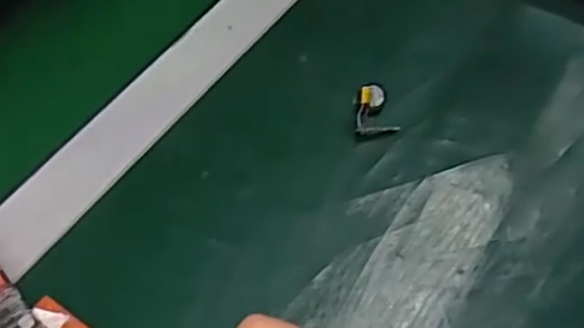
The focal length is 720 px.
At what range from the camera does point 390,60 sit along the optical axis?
18.52 inches

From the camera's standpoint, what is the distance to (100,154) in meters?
0.41

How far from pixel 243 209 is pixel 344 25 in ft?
0.52

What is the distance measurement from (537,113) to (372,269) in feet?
0.50

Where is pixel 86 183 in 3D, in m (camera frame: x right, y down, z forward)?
(-0.116, 0.012, 0.402)

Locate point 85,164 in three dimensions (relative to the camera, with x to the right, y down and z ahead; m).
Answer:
(-0.119, 0.001, 0.410)

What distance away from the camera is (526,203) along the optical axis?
39.7 cm

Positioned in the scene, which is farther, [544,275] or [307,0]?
[307,0]

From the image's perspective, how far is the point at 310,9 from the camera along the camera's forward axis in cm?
49.2

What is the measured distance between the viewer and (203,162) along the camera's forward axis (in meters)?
0.41

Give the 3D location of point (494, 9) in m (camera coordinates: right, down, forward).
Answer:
(0.134, -0.101, 0.496)

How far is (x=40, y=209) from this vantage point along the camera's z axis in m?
0.39

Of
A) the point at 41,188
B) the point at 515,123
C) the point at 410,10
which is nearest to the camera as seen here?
the point at 41,188

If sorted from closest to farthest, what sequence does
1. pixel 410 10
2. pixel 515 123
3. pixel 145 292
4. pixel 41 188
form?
pixel 145 292, pixel 41 188, pixel 515 123, pixel 410 10

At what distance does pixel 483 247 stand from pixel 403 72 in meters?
0.14

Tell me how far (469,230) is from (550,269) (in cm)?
4.6

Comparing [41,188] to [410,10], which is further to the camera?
[410,10]

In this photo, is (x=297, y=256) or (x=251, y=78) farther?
(x=251, y=78)

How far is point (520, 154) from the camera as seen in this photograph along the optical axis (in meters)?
0.42

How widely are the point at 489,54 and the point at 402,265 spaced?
17.3 centimetres

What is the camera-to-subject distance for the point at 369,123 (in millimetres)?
435

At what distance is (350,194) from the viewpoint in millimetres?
403

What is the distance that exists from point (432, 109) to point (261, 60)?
0.11 m
